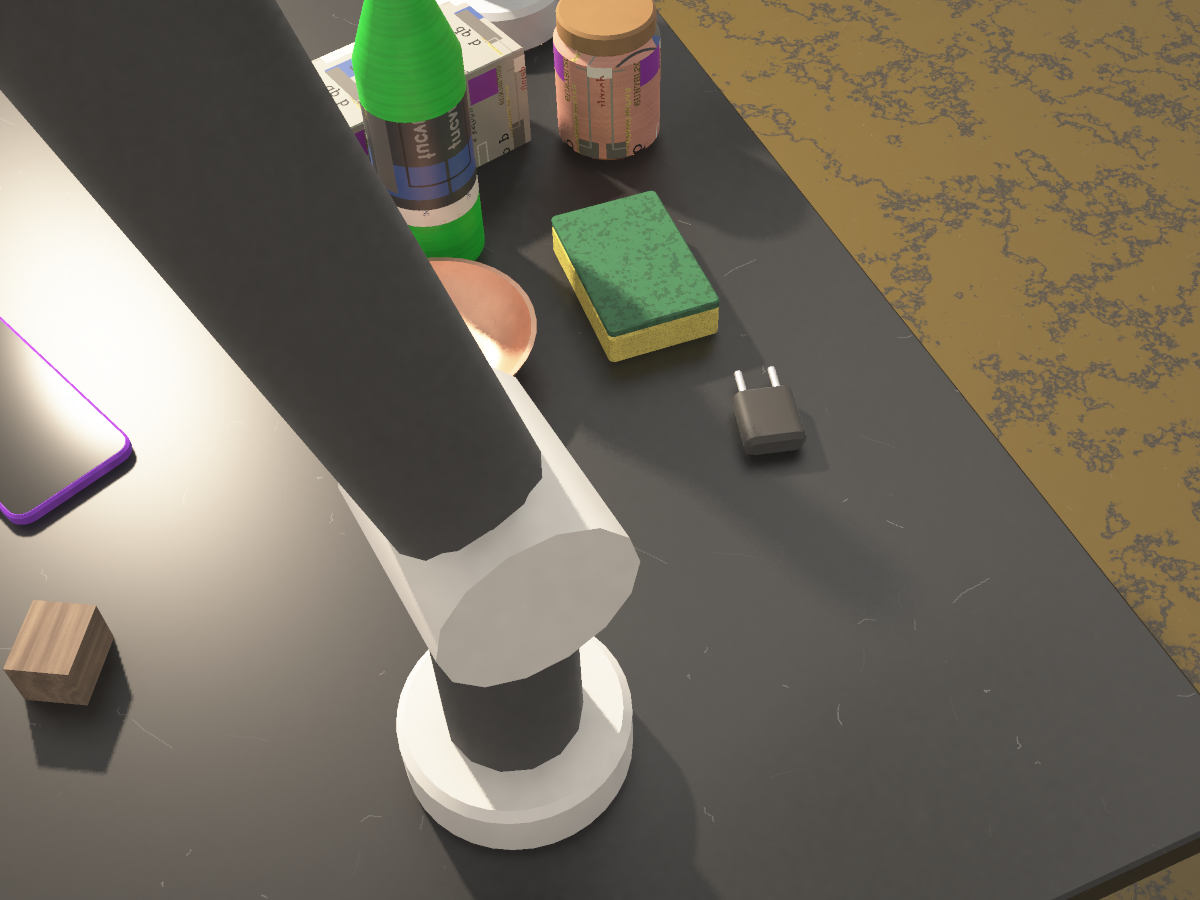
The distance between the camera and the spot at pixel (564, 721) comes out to 59.1 centimeters.
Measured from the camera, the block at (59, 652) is 65.2 centimeters away.
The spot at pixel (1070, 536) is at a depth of 71.4 centimeters.
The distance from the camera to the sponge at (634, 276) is 80.2 centimeters.
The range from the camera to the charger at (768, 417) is 74.9 centimeters.
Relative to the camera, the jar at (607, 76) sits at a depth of 85.2 centimeters.
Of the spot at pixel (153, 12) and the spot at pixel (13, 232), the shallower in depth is the spot at pixel (153, 12).
